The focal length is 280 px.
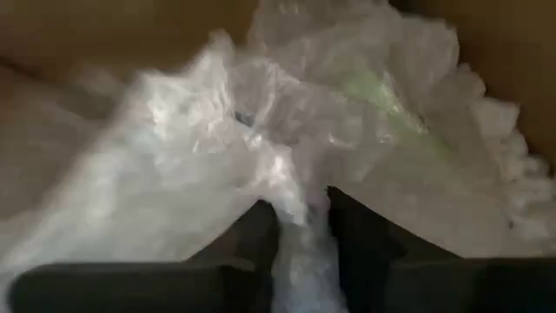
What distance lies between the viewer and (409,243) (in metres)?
0.07

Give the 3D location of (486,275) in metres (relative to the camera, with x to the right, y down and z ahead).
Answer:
(0.028, 0.016, 0.038)

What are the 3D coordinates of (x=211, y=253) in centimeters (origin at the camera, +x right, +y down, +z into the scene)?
(-1.4, 2.0, 6.0)

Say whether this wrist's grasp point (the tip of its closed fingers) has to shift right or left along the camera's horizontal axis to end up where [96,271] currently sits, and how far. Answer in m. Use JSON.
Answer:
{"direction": "left", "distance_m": 0.032}

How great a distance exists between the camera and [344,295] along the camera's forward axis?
0.09 meters

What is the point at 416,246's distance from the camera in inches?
2.56

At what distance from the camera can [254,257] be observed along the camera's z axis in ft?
0.21

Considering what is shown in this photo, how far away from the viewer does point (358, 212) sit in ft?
0.28

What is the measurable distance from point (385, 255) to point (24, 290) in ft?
0.21

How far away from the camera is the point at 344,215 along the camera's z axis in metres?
0.09

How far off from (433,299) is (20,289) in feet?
0.20

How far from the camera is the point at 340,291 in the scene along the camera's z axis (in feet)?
0.29

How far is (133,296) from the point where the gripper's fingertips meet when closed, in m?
0.08

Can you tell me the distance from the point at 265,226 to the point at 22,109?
0.853 feet

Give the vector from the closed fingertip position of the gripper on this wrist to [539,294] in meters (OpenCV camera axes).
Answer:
(0.023, -0.001, -0.073)

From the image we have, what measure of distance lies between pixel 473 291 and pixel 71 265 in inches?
2.12

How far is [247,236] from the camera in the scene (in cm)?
6.8

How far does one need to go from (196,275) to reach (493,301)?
39 millimetres

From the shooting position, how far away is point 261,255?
7.1 cm

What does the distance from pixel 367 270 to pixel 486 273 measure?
0.04 m

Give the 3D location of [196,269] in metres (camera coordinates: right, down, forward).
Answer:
(-0.010, 0.014, 0.034)
